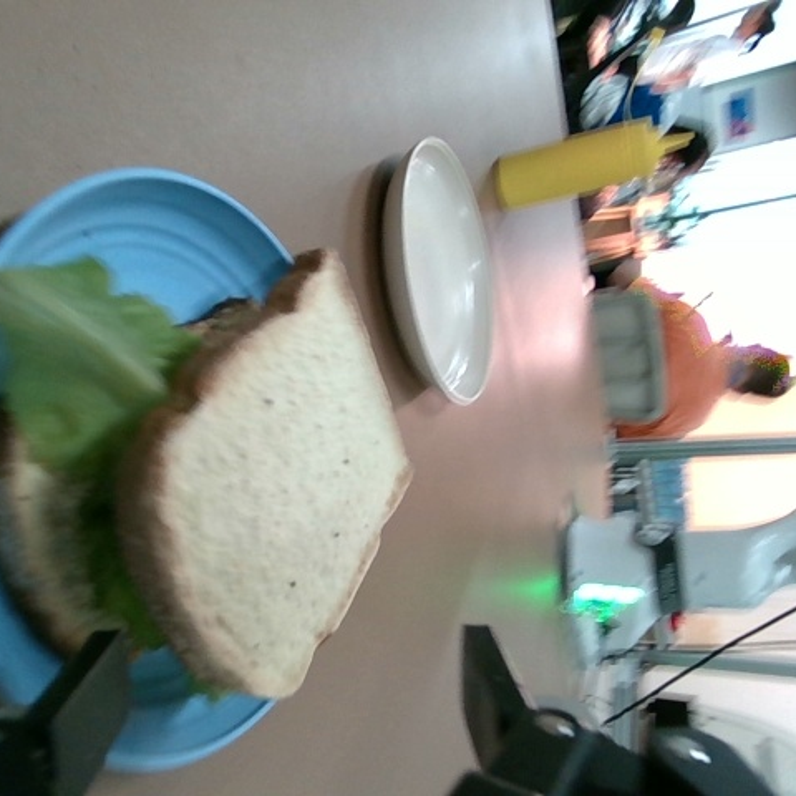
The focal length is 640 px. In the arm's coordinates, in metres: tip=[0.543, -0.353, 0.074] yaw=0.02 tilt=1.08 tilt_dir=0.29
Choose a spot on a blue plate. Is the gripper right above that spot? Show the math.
Blue plate: pixel (176, 241)
Going straight down, the gripper lands at: (209, 637)
Error right in the image ~ 0.032 m, ignoring height (the point only appears left of the landing spot because of the viewpoint)
Error up in the image ~ 0.138 m
Image right, in the arm's axes = (cos(yaw), sin(yaw)) = (cos(0.02), sin(0.02)) = (1.000, 0.020)
Image up, in the arm's axes = (-sin(yaw), cos(yaw)) = (-0.020, 1.000)
Move = error right * image right + error up * image up = 0.032 * (1.000, 0.020) + 0.138 * (-0.020, 1.000) = (0.029, 0.139) m
Target = tip + move = (0.543, -0.353) + (0.029, 0.139) = (0.572, -0.214) m
Length of the move = sqrt(0.029**2 + 0.139**2) = 0.142 m
Lined up (within 0.02 m)? 0.142 >= 0.02, so no
